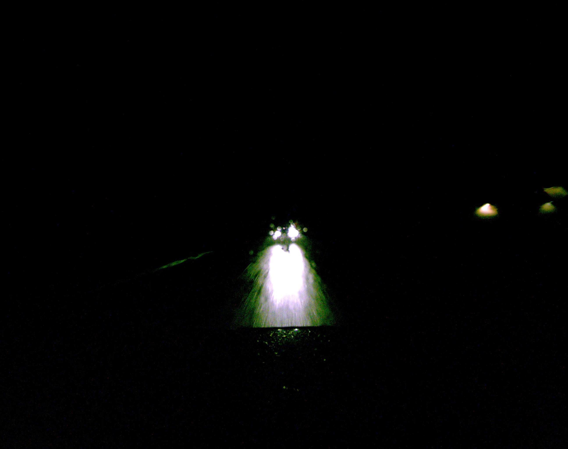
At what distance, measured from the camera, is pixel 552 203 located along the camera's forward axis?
4729cm

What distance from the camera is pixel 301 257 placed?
10.2 metres

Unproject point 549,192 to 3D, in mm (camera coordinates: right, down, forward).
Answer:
(85290, -11122, 64385)

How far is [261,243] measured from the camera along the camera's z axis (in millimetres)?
18572

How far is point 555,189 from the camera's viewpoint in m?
63.0

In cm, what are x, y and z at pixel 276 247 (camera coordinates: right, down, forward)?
(-69, 160, 1529)

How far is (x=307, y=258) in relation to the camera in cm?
974

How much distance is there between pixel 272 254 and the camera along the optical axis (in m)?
11.5

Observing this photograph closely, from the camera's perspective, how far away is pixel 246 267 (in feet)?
26.6

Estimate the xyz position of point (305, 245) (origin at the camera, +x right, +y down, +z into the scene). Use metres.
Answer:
(1.67, 1.49, 16.24)

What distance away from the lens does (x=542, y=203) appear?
47356 millimetres

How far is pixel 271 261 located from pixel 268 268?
1.27 metres

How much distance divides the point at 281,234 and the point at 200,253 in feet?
27.1

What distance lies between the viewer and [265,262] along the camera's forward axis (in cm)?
915

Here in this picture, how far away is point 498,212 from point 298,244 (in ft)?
193

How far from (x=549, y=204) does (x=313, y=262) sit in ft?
239

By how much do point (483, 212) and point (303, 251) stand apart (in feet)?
191
